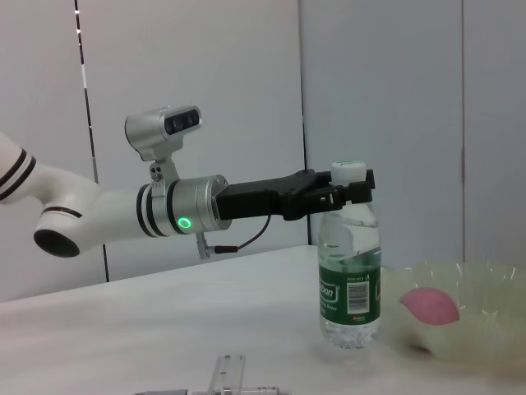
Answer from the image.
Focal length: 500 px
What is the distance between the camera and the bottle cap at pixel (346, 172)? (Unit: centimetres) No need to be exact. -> 47 centimetres.
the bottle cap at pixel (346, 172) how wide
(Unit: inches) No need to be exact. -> 1 inch.
